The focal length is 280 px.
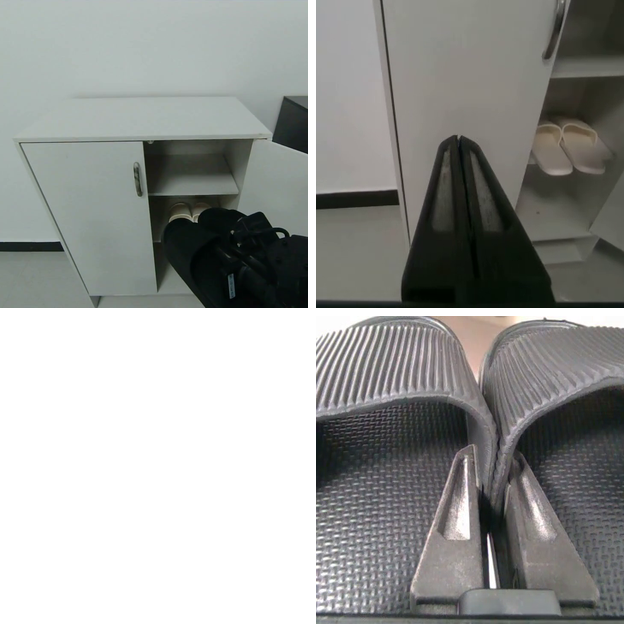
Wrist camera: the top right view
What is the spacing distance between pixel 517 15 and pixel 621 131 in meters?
0.36

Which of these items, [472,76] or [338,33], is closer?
[472,76]

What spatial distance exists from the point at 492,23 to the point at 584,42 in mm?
346

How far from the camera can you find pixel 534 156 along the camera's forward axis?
0.58 m

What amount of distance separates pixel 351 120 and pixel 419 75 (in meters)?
0.38

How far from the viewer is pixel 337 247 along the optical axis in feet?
2.40

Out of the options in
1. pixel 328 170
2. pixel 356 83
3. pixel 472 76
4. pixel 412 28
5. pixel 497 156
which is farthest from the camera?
pixel 328 170

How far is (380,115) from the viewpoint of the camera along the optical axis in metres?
0.66

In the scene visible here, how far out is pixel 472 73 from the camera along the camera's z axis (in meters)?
0.37

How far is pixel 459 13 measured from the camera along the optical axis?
321 mm

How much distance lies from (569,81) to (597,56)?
169 mm

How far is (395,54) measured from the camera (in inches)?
13.08

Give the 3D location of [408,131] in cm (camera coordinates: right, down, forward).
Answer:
(-9.0, -3.2, 40.6)

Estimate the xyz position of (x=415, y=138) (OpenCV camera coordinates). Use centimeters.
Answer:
(-8.2, -2.4, 41.6)

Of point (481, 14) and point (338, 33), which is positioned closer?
point (481, 14)

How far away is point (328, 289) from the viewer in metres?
0.65

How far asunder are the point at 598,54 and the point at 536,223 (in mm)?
390

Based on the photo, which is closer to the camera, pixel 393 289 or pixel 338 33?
pixel 338 33

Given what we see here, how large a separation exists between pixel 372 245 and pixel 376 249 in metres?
0.02

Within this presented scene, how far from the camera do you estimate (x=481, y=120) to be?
1.383 feet

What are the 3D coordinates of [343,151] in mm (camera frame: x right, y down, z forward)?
(-334, -6, 709)

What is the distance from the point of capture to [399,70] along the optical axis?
34.5 centimetres

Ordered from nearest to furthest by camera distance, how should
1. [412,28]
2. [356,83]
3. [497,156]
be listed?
[412,28] → [497,156] → [356,83]
